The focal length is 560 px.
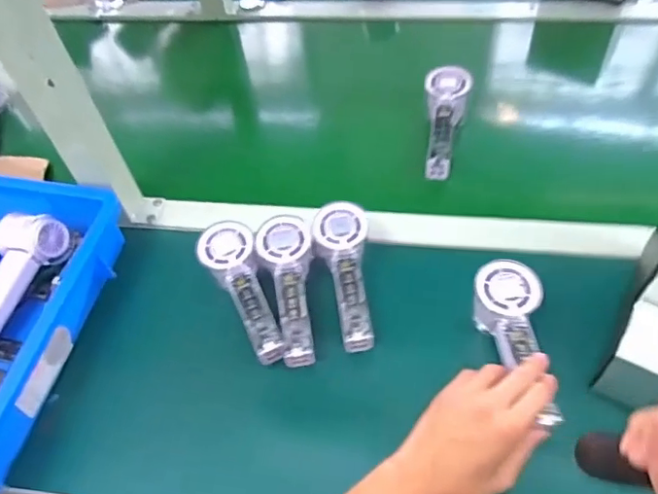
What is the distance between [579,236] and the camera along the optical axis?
23.27 inches

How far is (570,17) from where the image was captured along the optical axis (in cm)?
94.5

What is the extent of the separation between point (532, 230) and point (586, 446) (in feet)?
0.867

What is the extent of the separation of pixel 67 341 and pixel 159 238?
16.5 centimetres

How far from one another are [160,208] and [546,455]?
20.15 inches

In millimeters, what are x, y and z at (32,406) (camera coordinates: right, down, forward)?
(-283, 153, 539)

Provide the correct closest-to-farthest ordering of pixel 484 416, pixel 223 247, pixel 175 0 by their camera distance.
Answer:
pixel 484 416 < pixel 223 247 < pixel 175 0

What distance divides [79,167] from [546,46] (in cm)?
84.2

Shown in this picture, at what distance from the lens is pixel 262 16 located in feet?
3.155

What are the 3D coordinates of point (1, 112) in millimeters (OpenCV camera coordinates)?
(-502, -207, 867)

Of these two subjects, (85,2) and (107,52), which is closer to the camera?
(85,2)

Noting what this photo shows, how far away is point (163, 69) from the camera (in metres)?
1.237

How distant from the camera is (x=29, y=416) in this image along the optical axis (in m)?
0.536

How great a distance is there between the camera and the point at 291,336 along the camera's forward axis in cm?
53.6

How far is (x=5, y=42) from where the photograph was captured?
1.612ft

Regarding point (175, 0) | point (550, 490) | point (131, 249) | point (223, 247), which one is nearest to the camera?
point (550, 490)

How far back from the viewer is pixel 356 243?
0.577 meters

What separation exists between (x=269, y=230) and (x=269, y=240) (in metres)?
0.011

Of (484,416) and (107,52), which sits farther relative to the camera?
(107,52)

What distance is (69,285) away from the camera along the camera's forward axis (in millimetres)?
555

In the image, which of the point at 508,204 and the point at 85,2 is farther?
the point at 508,204

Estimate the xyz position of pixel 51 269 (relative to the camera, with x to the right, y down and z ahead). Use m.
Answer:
(-0.310, 0.026, 0.631)

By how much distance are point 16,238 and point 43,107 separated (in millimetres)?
156
